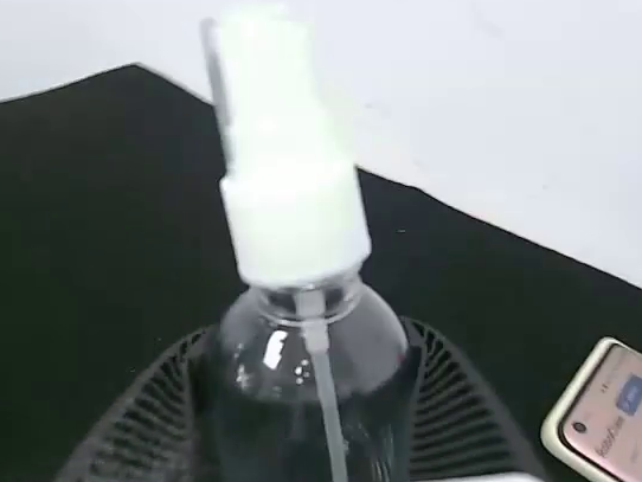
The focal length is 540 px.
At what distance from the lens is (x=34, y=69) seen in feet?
2.000

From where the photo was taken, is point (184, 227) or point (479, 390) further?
point (184, 227)

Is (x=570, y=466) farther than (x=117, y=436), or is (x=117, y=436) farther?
(x=570, y=466)

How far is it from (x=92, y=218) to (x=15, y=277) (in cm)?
5.1

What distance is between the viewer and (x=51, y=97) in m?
0.381

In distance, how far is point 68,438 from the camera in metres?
0.184

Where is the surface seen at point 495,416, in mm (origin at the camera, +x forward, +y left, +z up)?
(92, -30, -30)

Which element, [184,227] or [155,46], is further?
[155,46]

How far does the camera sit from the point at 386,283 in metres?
0.263

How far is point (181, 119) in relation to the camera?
0.373 m

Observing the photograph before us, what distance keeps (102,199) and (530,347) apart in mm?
231

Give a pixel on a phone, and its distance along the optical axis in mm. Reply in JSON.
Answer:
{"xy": [636, 431], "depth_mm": 200}

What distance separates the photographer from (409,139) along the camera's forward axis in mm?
361

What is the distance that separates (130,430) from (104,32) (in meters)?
0.502

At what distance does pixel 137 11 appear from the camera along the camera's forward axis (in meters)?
0.467

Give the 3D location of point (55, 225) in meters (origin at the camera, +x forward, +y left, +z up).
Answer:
(0.275, 0.134, 0.008)

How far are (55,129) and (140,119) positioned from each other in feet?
0.174

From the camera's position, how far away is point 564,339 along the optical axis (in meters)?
0.247
